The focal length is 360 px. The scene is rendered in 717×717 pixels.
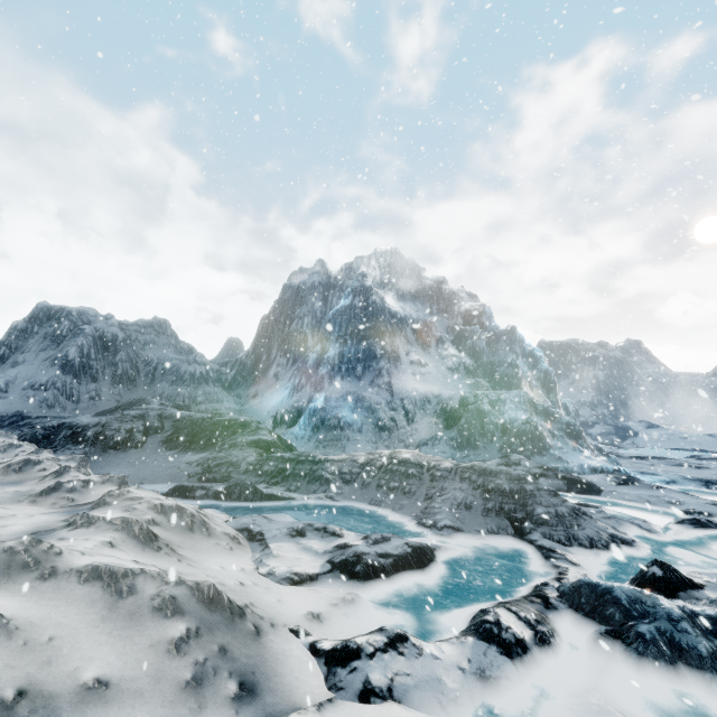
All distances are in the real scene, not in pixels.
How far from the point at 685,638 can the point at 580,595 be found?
133 centimetres

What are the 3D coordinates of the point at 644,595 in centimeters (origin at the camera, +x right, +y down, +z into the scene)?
(455, 377, 570)

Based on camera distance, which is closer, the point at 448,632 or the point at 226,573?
the point at 448,632

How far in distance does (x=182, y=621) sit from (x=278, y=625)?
1.32 meters

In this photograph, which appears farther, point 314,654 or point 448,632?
point 448,632

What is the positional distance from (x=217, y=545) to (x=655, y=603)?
7.58 meters

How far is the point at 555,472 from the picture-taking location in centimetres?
1767

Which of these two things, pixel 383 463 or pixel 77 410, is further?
pixel 77 410

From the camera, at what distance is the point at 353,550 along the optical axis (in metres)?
7.18

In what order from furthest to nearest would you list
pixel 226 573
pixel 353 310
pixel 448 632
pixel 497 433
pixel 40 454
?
pixel 353 310, pixel 497 433, pixel 40 454, pixel 226 573, pixel 448 632

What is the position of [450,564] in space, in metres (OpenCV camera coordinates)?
(2.05, 4.55, 7.94)

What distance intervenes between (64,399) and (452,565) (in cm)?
3091

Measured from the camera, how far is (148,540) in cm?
575

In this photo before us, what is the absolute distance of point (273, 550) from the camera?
742cm

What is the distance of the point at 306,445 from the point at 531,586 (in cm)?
1934

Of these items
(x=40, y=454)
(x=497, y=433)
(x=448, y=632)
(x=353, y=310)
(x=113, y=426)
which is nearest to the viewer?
(x=448, y=632)

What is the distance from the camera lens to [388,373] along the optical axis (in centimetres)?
3269

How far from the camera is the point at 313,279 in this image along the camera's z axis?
172 feet

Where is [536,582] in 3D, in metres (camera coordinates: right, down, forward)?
(3.56, 4.48, 7.19)

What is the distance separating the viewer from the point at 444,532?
30.8 ft

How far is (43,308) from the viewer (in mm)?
31656

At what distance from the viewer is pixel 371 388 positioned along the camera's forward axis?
102 feet

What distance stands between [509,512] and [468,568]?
9.69 ft
